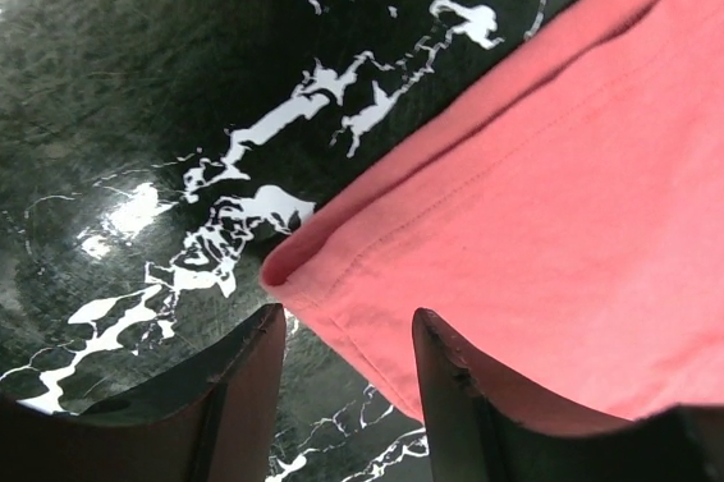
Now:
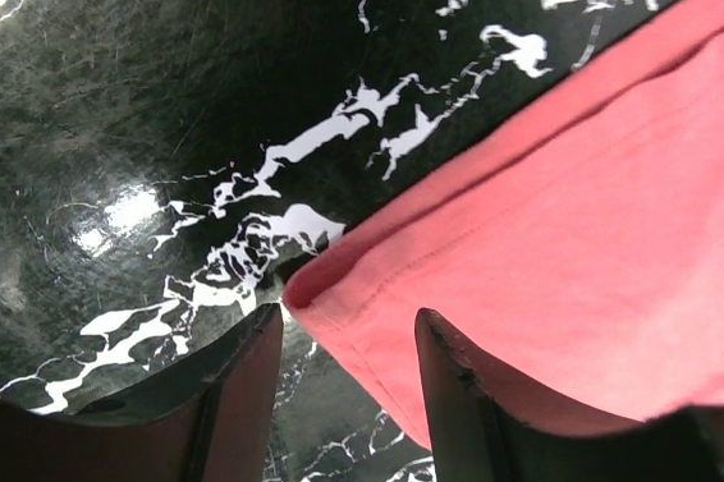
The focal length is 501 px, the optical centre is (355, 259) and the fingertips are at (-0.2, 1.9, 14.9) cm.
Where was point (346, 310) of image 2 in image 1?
[322, 286]
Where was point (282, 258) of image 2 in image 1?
[256, 239]
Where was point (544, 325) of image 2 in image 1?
[520, 292]
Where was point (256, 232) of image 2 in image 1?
[229, 214]
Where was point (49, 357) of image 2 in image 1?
[41, 347]
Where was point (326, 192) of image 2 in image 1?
[294, 172]
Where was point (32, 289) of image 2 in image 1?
[18, 281]
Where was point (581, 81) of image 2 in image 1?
[533, 49]
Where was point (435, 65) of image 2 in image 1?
[388, 42]
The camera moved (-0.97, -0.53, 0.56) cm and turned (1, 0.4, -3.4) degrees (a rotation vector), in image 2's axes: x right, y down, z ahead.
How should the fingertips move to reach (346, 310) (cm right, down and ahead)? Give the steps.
Same point in image 1: (322, 286)
Lens distortion: small
With the camera's turn undone = (322, 286) rotated by (-1, -0.4, 3.4) degrees = (317, 293)
Parallax in x = 317 - 346 = -29 px
Pixels from centre = 317 - 355 = -38 px
Depth = (focal length * move right - pixels from centre * move ahead) / parallax = (501 * (-0.97) - (-38) * 0.56) / (-29) = (-485.97 - (-21.28)) / (-29) = -464.69 / (-29) = 16.0 cm
Right of the camera = (x - centre x) * depth / focal length = (346 - 355) * 16.0 / 501 = -0.3 cm
Down from the camera = (y - centre y) * depth / focal length = (310 - 259) * 16.0 / 501 = 1.6 cm
From the fingertips = (right, down, depth) - fingertips = (-0.3, 1.6, 16.0) - (-0.2, 1.9, 14.9) = (-0.1, -0.3, 1.1) cm
Between the fingers? maybe
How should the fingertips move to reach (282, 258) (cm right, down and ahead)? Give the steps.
Same point in image 1: (256, 239)
Lens distortion: small
With the camera's turn undone = (256, 239) rotated by (-1, -0.4, 3.4) degrees = (254, 242)
Parallax in x = 254 - 282 = -28 px
Pixels from centre = 254 - 355 = -101 px
Depth = (focal length * move right - pixels from centre * move ahead) / parallax = (501 * (-0.97) - (-101) * 0.56) / (-28) = (-485.97 - (-56.56)) / (-28) = -429.41 / (-28) = 15.3 cm
Right of the camera = (x - centre x) * depth / focal length = (282 - 355) * 15.3 / 501 = -2.2 cm
Down from the camera = (y - centre y) * depth / focal length = (258 - 259) * 15.3 / 501 = 0.0 cm
From the fingertips = (right, down, depth) - fingertips = (-2.2, 0.0, 15.3) - (-0.2, 1.9, 14.9) = (-2.0, -1.9, 0.4) cm
Between the fingers? no
